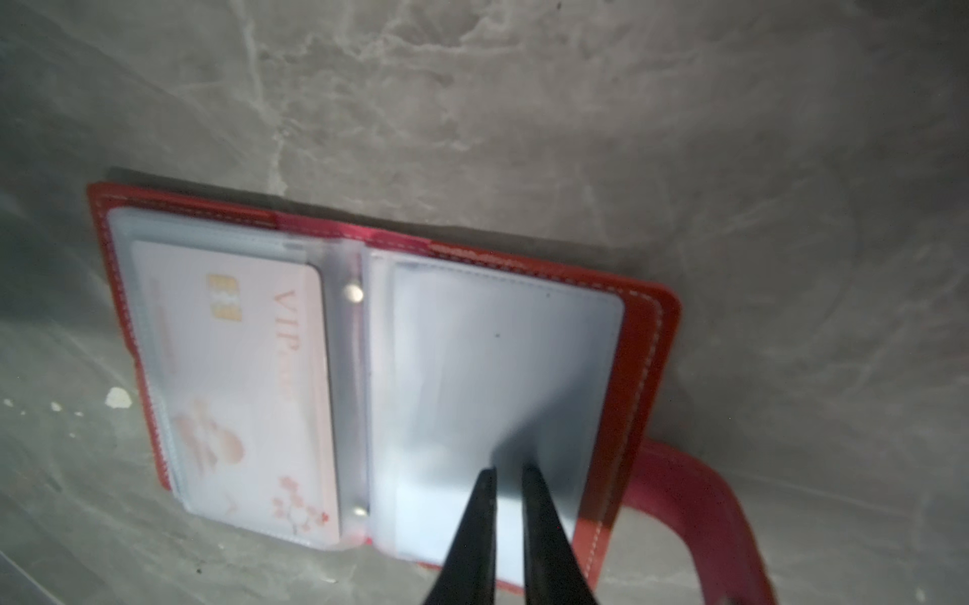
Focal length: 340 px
Give the pale pink VIP card's location relative to the fingertip point as (x, y, z) in centimetres; axes follow the camera with x right, y up, z forward.
-7.4, 2.9, 0.1

